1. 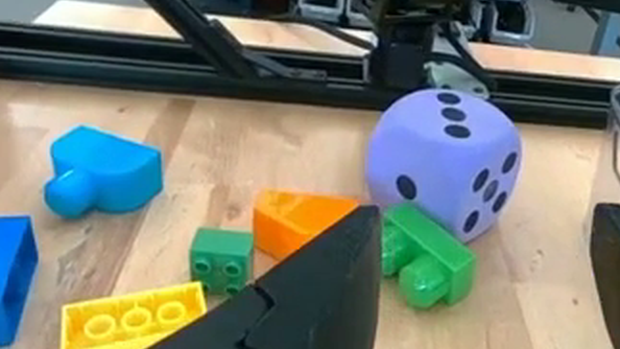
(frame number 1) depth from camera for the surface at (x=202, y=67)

55.6 centimeters

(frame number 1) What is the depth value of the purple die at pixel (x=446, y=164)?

37.1 centimeters

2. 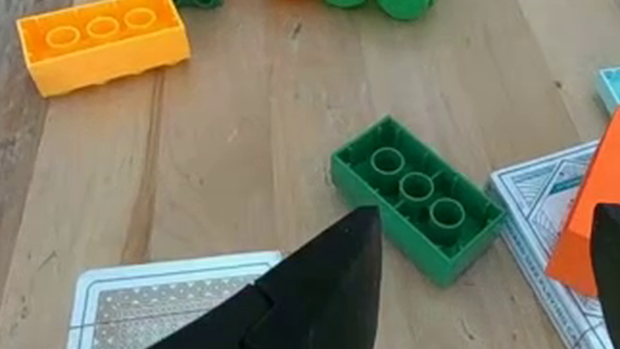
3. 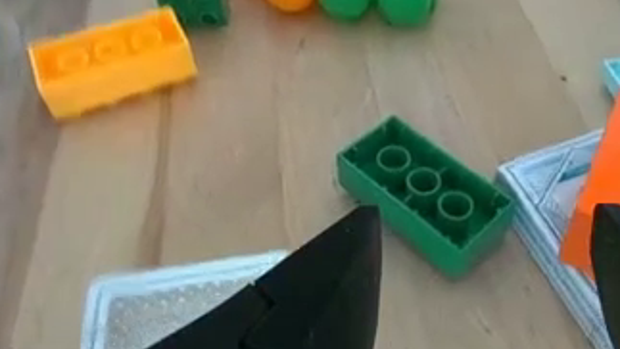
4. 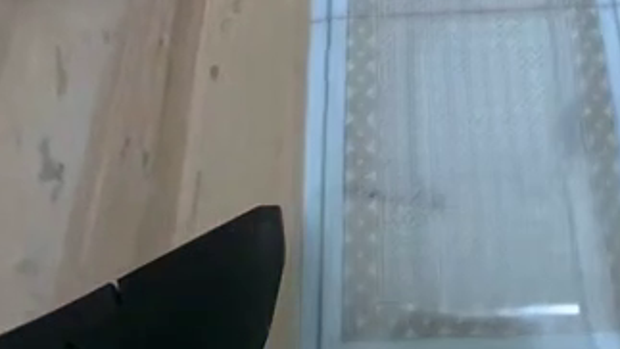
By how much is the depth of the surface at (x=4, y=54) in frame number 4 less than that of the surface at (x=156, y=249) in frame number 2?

8.8 centimeters

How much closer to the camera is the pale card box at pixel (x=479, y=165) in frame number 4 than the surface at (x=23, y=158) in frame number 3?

17.8 centimeters

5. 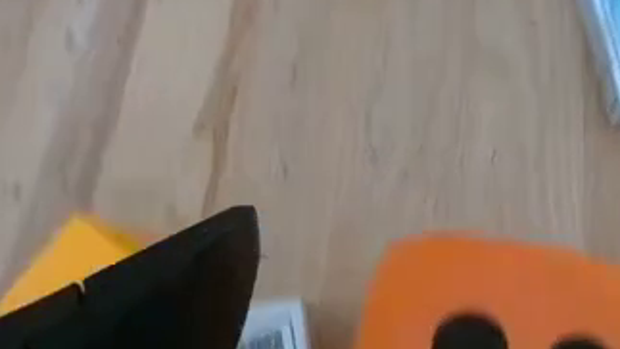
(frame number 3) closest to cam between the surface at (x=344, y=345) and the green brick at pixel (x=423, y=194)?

the surface at (x=344, y=345)

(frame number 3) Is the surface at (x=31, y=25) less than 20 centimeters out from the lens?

no

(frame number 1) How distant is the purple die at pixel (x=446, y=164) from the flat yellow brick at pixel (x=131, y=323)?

18.9 centimeters

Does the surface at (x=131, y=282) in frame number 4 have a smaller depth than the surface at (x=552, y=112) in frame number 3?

yes

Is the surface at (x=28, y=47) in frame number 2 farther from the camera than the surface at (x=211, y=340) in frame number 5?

yes

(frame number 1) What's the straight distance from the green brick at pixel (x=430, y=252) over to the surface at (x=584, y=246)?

13.3 centimeters

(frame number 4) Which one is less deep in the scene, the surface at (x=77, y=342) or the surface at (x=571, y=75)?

the surface at (x=77, y=342)

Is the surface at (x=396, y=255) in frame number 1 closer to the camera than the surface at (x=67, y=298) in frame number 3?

no

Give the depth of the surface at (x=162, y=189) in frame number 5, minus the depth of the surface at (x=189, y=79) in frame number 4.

10.4 centimeters

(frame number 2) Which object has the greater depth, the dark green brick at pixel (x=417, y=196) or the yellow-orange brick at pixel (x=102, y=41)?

the yellow-orange brick

